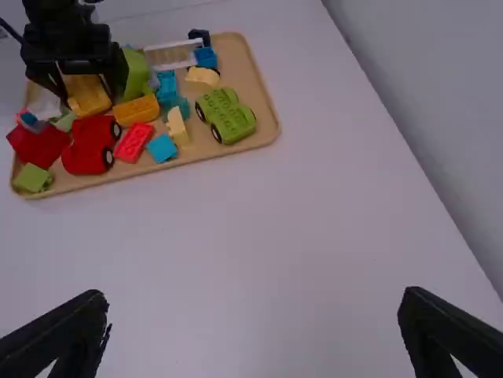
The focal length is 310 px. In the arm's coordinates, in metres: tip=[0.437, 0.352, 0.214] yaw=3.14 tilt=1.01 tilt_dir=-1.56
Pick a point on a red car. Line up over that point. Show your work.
Red car: pixel (87, 150)
Spot straight below the gripper: (263, 359)
Offset right in the picture ~ -0.230 m
Offset up in the picture ~ 0.247 m
Picture right, in the arm's axes = (cos(yaw), sin(yaw)) = (cos(3.14), sin(3.14)) = (-1.000, 0.002)
Picture up, in the arm's axes = (-sin(yaw), cos(yaw)) = (-0.002, -1.000)
Move = offset right * picture right + offset up * picture up = -0.230 * (-1.000, 0.002) + 0.247 * (-0.002, -1.000) = (0.230, -0.247) m
Target = tip + move = (0.437, 0.352) + (0.230, -0.247) = (0.667, 0.105) m
Distance to move = sqrt(0.230**2 + (-0.247)**2) = 0.338 m
Already lined up (within 0.02 m)? 0.338 >= 0.02, so no
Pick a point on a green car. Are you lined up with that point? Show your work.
Green car: pixel (229, 118)
Spot straight below the gripper: (263, 359)
Offset right in the picture ~ -0.040 m
Offset up in the picture ~ 0.298 m
Picture right, in the arm's axes = (cos(yaw), sin(yaw)) = (cos(3.14), sin(3.14)) = (-1.000, 0.002)
Picture up, in the arm's axes = (-sin(yaw), cos(yaw)) = (-0.002, -1.000)
Move = offset right * picture right + offset up * picture up = -0.040 * (-1.000, 0.002) + 0.298 * (-0.002, -1.000) = (0.039, -0.298) m
Target = tip + move = (0.437, 0.352) + (0.039, -0.298) = (0.476, 0.054) m
Distance to move = sqrt(0.039**2 + (-0.298)**2) = 0.301 m
Lined up (within 0.02 m)? 0.301 >= 0.02, so no
